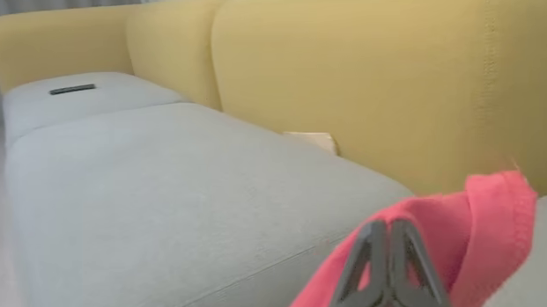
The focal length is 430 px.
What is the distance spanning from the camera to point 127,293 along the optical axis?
52.9 cm

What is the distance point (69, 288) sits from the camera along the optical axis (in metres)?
0.566

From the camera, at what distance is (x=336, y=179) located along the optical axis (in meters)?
0.747

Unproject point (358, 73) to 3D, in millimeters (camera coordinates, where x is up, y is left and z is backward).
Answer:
(159, -166, -857)

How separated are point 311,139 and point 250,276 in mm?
536

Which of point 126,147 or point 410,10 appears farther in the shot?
point 126,147

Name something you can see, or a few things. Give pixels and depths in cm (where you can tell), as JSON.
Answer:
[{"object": "yellow sofa backrest", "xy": [395, 63], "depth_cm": 75.1}, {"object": "red cloth", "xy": [491, 222]}]

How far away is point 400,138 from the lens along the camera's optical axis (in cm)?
77.7

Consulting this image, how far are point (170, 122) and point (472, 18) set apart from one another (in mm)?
822

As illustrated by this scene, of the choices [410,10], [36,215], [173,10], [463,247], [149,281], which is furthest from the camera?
[173,10]

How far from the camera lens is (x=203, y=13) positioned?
5.309ft

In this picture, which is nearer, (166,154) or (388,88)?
(388,88)

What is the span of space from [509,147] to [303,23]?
56.4 cm

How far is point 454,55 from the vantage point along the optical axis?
63.7 centimetres

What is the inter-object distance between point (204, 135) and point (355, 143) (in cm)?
35.6

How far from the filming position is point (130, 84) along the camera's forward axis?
1.996m

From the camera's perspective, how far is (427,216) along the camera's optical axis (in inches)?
4.01

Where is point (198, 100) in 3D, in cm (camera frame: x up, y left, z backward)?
(19.1, 26.3, -173.8)
